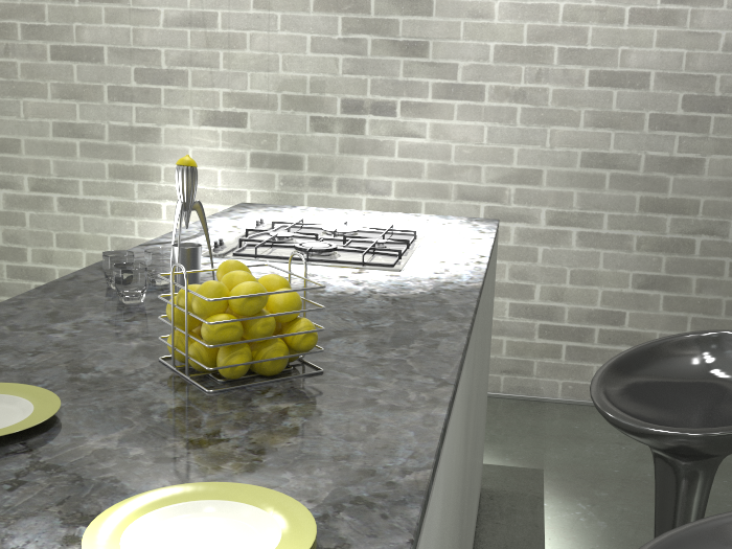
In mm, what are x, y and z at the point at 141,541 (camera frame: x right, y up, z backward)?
(-213, -254, -893)

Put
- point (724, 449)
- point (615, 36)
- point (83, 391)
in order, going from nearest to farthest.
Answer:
point (83, 391)
point (724, 449)
point (615, 36)

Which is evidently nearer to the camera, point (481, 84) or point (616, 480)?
point (616, 480)

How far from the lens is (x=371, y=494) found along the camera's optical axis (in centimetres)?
104

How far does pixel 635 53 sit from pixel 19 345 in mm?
3068

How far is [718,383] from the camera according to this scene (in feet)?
6.45

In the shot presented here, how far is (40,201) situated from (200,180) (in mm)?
801

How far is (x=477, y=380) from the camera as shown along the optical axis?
225 cm

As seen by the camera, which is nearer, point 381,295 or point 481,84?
point 381,295

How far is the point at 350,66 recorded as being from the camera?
4102mm

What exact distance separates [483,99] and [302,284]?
222 centimetres

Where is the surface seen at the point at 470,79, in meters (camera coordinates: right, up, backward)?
(0.45, 0.85, -4.02)

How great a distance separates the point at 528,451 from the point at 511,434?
178mm

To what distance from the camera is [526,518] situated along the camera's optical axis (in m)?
3.10

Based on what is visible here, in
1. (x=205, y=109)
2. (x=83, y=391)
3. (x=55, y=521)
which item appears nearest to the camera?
(x=55, y=521)

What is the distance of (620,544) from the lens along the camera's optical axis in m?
2.94

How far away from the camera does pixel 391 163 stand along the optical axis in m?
4.16

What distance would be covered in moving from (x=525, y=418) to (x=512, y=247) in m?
0.76

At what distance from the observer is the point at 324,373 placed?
145cm

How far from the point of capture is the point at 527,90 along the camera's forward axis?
13.1 feet

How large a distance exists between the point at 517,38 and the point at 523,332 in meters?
1.30

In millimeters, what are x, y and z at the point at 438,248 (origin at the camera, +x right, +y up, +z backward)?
(200, 72, -2544)

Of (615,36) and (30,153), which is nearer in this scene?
(615,36)
